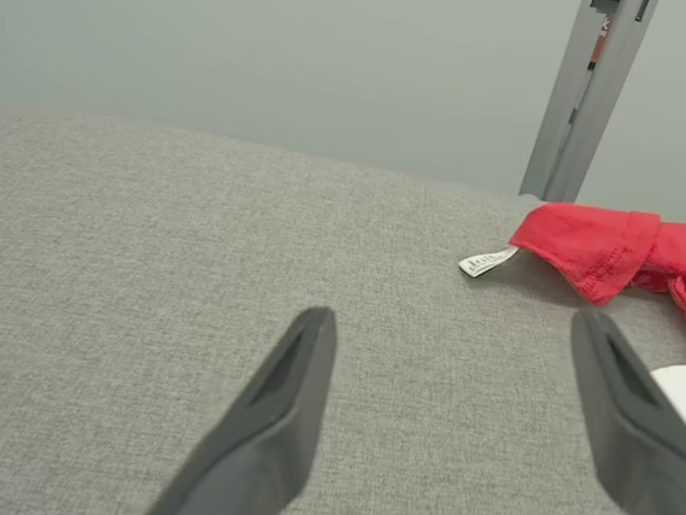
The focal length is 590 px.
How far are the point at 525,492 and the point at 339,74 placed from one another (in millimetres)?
562

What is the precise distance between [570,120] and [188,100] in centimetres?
44.4

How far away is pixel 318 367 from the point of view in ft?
0.307

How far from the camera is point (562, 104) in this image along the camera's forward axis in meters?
0.667

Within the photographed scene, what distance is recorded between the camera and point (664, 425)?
7.1 centimetres

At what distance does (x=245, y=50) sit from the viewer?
2.208 ft

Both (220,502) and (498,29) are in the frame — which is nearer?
(220,502)

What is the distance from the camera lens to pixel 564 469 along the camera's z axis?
206mm

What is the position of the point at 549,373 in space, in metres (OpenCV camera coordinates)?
(0.091, 0.051, 0.248)

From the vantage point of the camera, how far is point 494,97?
668 mm

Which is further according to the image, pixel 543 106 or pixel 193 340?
pixel 543 106

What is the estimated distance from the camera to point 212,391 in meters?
0.223

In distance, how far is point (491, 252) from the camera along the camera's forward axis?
0.331 metres

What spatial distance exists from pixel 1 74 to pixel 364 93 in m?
0.402

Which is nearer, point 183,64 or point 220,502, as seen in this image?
point 220,502

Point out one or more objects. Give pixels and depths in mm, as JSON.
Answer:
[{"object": "metal post", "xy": [604, 36], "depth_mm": 630}]

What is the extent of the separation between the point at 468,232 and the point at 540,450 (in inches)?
6.51

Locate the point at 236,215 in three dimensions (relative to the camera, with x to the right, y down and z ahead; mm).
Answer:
(-55, -22, 329)
